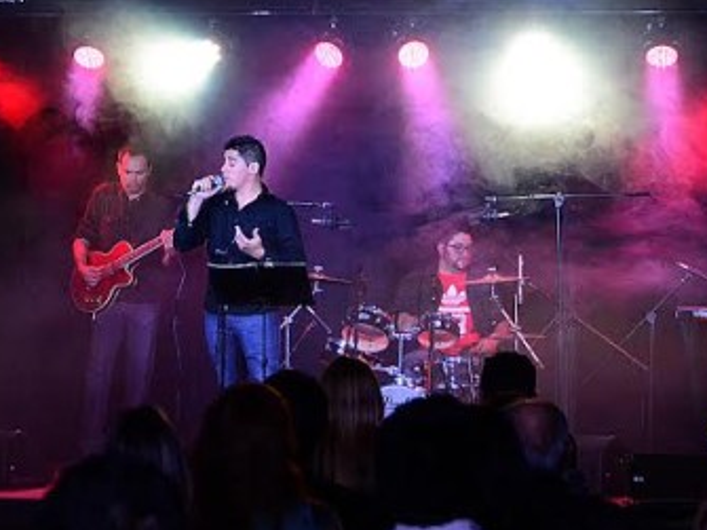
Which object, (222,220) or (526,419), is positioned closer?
(526,419)

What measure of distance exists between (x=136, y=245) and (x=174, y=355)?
188 cm

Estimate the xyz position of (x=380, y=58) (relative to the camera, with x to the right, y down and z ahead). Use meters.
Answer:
(0.22, -1.69, 15.08)

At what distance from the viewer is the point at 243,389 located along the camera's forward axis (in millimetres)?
5531

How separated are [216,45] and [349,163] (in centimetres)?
145

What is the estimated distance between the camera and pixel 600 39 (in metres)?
14.8

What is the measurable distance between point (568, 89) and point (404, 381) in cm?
291

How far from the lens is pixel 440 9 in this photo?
14.8 meters

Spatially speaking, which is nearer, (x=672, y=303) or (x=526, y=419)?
(x=526, y=419)

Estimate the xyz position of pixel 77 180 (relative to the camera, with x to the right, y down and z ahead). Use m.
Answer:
(-2.27, -0.69, 15.16)

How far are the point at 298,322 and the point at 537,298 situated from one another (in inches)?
75.0

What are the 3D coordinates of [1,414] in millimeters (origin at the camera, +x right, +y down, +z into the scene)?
(-2874, 1223, 15046)

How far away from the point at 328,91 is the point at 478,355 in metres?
2.73

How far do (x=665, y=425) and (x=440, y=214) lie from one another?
2.48 m

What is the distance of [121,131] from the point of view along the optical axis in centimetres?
1514

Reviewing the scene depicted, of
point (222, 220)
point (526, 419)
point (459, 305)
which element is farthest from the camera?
point (459, 305)

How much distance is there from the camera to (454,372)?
45.1 ft

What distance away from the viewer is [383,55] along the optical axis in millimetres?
15079

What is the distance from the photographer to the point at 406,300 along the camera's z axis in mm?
14305

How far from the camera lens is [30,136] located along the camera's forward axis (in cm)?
1522

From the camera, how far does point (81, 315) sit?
1517 cm

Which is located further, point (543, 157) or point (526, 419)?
point (543, 157)

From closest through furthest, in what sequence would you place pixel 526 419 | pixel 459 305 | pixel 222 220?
pixel 526 419
pixel 222 220
pixel 459 305
